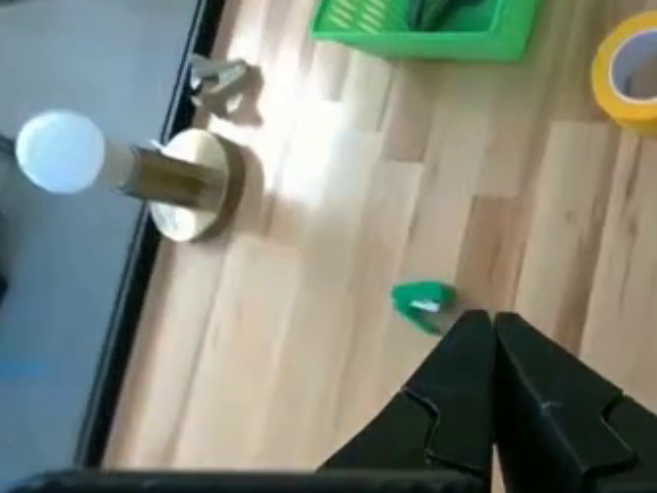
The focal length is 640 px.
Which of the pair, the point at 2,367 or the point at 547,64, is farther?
the point at 2,367

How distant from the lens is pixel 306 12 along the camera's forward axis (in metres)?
0.550

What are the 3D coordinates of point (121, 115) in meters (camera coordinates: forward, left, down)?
(2.610, 0.785, -0.508)

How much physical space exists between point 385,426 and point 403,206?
373mm

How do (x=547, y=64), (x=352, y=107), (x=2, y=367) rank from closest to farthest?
1. (x=547, y=64)
2. (x=352, y=107)
3. (x=2, y=367)

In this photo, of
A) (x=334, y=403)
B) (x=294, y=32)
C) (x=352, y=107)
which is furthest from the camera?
(x=294, y=32)

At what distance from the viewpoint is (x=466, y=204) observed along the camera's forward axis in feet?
1.310

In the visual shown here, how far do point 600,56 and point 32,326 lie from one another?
2.748 metres

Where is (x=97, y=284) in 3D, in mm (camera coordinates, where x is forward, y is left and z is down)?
(2473, 823, 138)

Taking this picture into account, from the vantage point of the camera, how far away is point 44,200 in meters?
2.890

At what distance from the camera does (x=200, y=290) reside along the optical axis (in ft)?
1.843

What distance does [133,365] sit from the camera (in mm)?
603

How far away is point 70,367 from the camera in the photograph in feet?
8.075

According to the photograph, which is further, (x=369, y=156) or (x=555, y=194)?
(x=369, y=156)

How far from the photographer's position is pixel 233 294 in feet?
1.751

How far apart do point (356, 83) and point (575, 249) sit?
0.742ft

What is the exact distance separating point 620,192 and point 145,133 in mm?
2319

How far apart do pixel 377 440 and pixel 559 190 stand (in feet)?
1.065

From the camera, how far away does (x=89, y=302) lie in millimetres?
2475

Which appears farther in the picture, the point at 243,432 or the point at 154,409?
the point at 154,409

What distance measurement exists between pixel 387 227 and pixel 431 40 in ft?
0.422

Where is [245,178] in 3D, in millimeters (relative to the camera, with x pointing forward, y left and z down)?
(554, 67, -57)

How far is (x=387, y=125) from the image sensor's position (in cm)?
45.9
